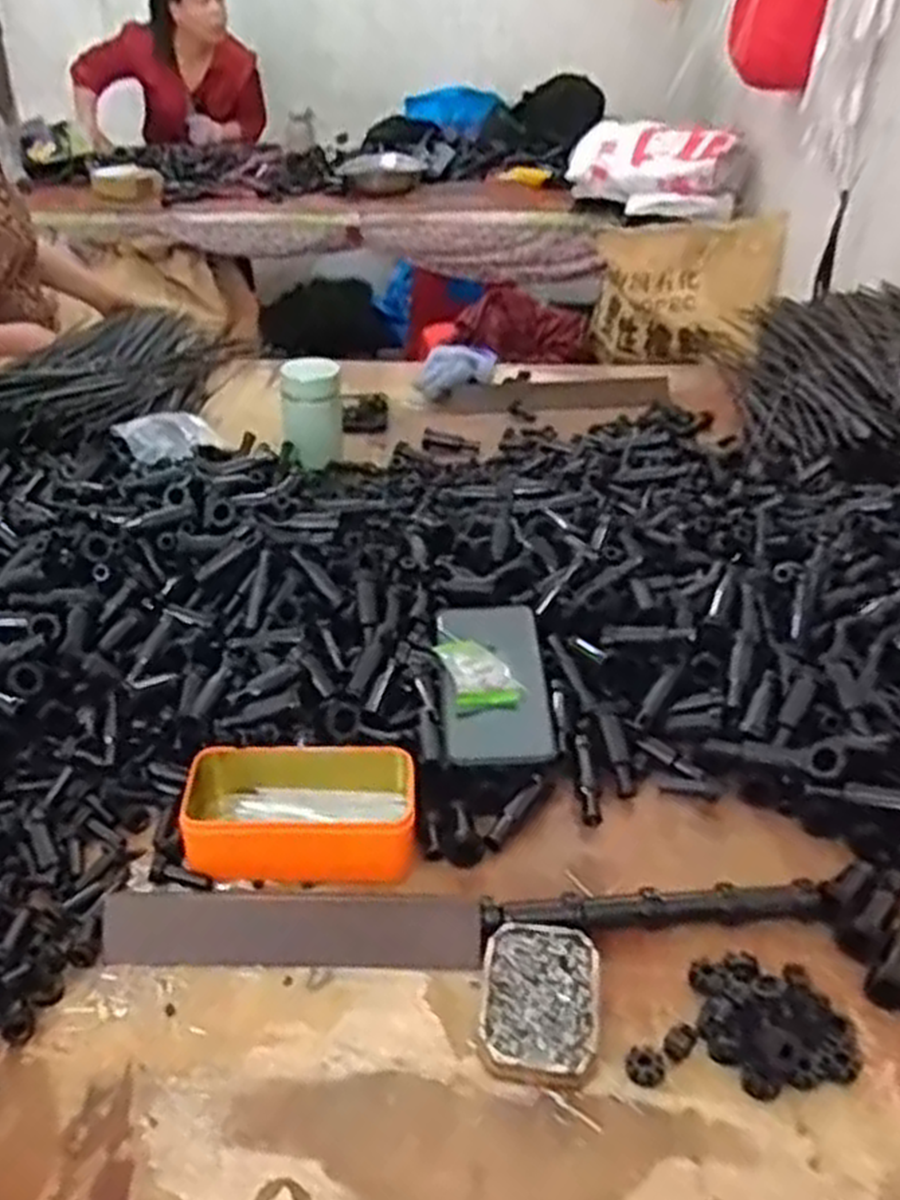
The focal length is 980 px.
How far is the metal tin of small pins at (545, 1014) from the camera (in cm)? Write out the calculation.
Opposite edges: (538, 924), (538, 1084)
Real size ≈ 8.6 cm
Size in pixels = 1084 − 924 = 160 px
Distance = focal length × real size / size in pixels = 980 × 8.6 / 160 = 52.7 cm
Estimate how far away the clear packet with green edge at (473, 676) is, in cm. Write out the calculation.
Opposite edges: (435, 647), (521, 698)
Real size ≈ 7.2 cm
Size in pixels = √((521 − 435)² + (698 − 647)²) = 100 px
Distance = focal length × real size / size in pixels = 980 × 7.2 / 100 = 70.6 cm
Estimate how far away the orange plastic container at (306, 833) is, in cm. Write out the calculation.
Opposite edges: (178, 816), (415, 816)
Real size ≈ 15.3 cm
Size in pixels = 415 − 178 = 237 px
Distance = focal length × real size / size in pixels = 980 × 15.3 / 237 = 63.3 cm
